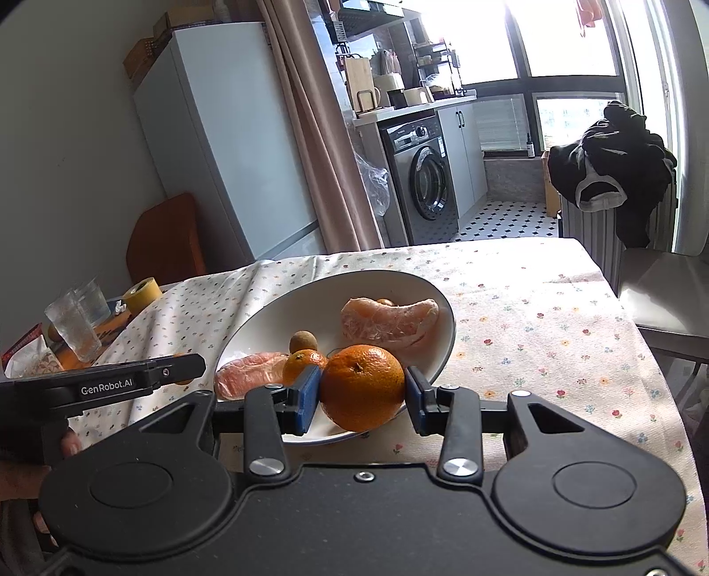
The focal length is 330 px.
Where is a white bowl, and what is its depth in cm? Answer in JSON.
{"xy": [311, 306], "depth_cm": 33.7}
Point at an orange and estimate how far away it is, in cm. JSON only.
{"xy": [363, 379], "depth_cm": 11.9}
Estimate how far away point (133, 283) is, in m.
1.141
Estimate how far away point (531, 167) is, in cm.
216.3
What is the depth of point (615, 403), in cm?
16.5
